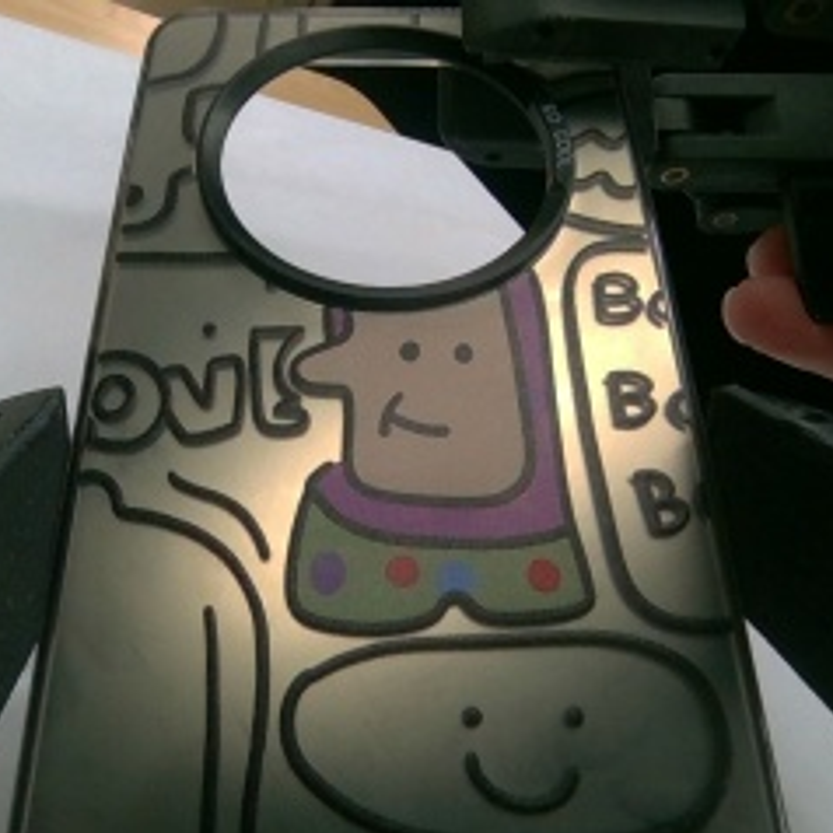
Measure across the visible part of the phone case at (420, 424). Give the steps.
Physical size ≈ 7.1 cm
Opposite edges: (77, 422), (686, 426)
Size in the image = √((686 - 77)² + (426 - 422)²) = 609 px
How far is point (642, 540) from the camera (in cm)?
8.3
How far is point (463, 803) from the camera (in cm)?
7.3
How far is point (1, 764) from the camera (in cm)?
11.3
